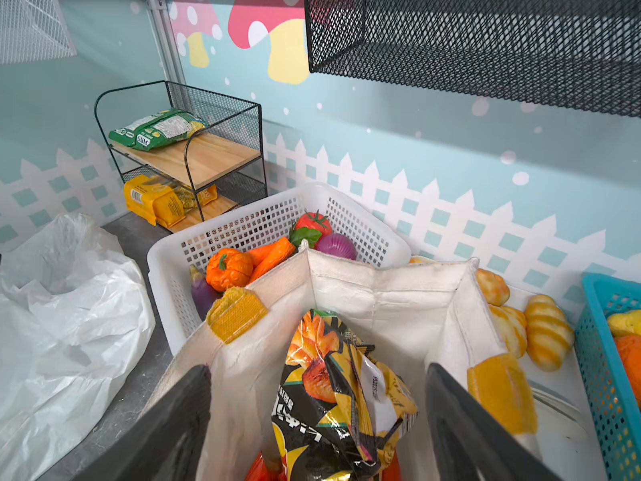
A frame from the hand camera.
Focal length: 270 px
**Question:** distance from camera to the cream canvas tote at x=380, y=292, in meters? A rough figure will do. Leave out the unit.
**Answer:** 0.24

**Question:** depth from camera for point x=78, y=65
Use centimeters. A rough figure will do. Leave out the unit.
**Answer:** 54

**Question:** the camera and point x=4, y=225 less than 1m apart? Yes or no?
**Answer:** Yes

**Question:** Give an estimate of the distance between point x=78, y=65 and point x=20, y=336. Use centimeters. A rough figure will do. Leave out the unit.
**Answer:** 51

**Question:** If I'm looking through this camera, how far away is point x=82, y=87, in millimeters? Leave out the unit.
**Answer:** 558

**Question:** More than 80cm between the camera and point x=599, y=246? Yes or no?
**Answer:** No

